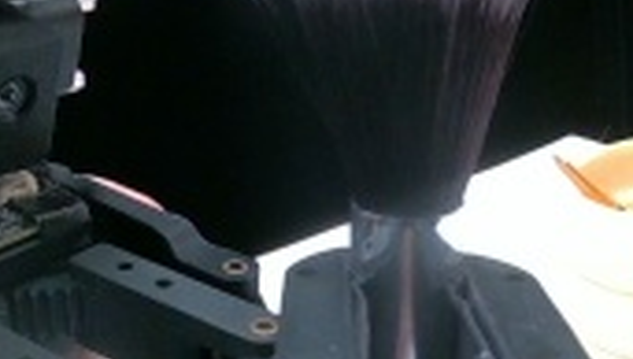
In this image, the depth of the bristles at (409, 35) is roughly 84mm.
From the look of it, the spot at pixel (164, 323) is 151mm from the camera.
The camera sees the spot at pixel (149, 209) at a depth of 177mm.
The distance between the lens and the spot at pixel (386, 297) is 88mm.
